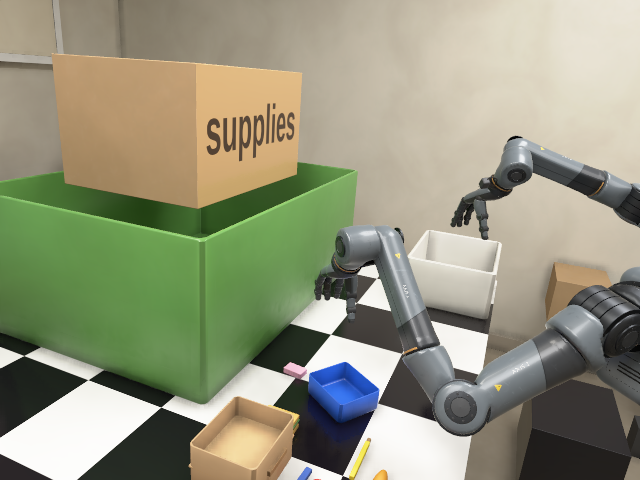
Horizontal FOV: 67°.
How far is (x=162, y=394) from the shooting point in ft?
3.48

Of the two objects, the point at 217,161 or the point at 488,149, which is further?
the point at 488,149

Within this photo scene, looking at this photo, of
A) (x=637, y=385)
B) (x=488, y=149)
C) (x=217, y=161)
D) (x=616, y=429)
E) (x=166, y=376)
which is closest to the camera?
(x=637, y=385)

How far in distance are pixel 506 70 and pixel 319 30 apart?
101.6 centimetres

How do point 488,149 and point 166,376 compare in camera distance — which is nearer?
point 166,376

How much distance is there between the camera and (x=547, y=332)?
827 millimetres

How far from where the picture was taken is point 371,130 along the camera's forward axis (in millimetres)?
2679

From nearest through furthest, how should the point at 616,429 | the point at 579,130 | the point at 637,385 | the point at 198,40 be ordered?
the point at 637,385 → the point at 616,429 → the point at 579,130 → the point at 198,40

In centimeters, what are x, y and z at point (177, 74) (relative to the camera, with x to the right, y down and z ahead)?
(-30.8, -35.8, 103.5)

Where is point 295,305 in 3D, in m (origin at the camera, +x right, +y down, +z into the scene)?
(-0.072, 0.193, 1.411)

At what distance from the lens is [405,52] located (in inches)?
98.37

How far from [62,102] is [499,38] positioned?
1988mm

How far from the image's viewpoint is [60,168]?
2.92m

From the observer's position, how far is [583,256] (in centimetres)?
243.4

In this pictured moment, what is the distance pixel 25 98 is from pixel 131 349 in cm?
222.7

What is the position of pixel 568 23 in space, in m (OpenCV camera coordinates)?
(1.139, -0.992, 2.193)

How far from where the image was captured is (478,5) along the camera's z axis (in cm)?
231.2

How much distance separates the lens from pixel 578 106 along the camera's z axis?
226.6 cm

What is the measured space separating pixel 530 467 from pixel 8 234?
178.0 centimetres

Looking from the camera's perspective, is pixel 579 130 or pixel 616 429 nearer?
pixel 616 429

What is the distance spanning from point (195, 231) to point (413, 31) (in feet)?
4.93

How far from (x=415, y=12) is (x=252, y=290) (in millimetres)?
1925

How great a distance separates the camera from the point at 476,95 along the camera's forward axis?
2.42m
